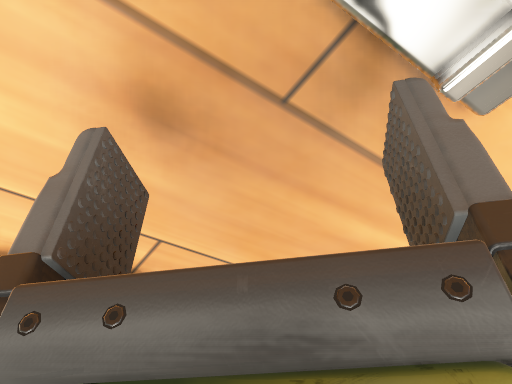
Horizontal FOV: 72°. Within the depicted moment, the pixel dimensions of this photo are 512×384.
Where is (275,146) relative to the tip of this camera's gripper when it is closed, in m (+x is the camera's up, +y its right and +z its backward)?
(0.005, 0.011, -0.040)

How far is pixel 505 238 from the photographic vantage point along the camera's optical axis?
0.225ft

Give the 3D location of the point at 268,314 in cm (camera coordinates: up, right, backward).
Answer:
(-2.1, 0.2, -6.2)

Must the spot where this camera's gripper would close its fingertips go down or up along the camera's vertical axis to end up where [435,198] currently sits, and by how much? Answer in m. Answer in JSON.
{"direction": "down", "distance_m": 0.018}

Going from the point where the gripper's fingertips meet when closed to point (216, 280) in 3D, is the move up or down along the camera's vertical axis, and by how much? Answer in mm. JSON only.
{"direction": "down", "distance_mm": 34}

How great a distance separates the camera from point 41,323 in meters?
0.069

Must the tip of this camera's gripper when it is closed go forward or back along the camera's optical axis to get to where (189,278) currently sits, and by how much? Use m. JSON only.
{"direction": "back", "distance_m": 0.061}

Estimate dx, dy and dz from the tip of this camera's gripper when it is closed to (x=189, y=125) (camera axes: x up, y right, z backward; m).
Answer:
(0.013, -0.029, -0.030)

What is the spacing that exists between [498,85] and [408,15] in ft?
0.163

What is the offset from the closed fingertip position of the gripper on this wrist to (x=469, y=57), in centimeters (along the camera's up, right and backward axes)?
(2.9, 7.4, 1.0)

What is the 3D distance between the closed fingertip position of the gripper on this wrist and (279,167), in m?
0.053

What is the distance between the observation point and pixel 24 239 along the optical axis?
0.305 ft

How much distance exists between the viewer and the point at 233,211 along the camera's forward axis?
0.687 ft

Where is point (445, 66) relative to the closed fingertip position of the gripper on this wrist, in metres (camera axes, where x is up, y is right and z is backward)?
(0.028, 0.070, 0.002)

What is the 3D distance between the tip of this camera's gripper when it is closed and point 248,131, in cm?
3.5

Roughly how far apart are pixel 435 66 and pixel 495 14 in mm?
22

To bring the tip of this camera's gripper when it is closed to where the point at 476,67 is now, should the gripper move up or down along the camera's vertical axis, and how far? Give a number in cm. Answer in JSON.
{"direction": "up", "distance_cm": 2.5}

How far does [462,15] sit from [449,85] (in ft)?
0.073

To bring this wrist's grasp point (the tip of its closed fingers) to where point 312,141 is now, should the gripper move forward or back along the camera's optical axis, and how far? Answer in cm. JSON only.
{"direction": "forward", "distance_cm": 3.8}

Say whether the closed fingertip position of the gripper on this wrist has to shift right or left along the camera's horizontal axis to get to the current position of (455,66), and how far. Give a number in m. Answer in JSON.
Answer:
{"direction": "right", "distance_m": 0.071}
